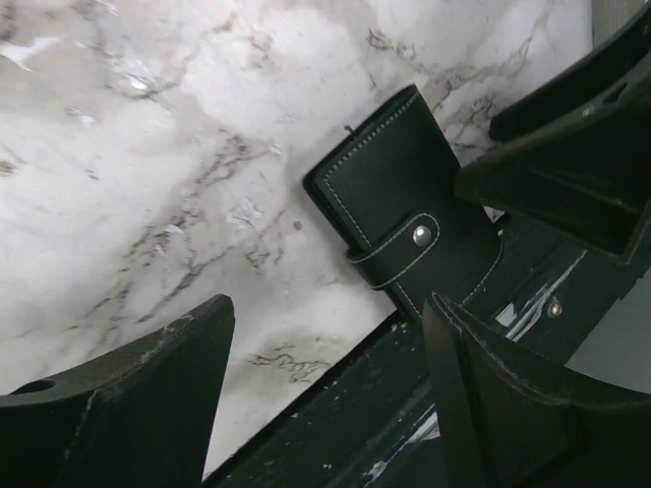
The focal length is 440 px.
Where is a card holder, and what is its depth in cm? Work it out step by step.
Pixel: (420, 236)
Opposite edges: (347, 260), (454, 196)
Apparent size = √((454 - 347)² + (260 - 196)²) = 125 px
Actual size ≈ 6.3 cm
Depth = focal length · actual size / apparent size = 440 · 6.3 / 125 = 22.2 cm
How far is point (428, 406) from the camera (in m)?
0.26
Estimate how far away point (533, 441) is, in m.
0.06
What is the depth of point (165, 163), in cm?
17.3
